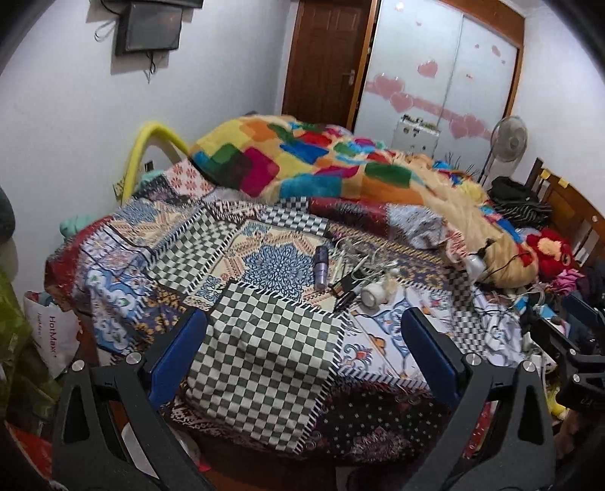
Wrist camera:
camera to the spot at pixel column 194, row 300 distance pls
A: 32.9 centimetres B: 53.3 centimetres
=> A
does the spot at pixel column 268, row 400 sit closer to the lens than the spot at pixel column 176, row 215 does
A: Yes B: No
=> A
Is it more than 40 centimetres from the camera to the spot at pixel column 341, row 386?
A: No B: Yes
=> A
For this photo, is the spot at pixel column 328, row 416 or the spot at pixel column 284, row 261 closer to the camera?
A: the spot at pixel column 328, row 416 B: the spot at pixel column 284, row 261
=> A
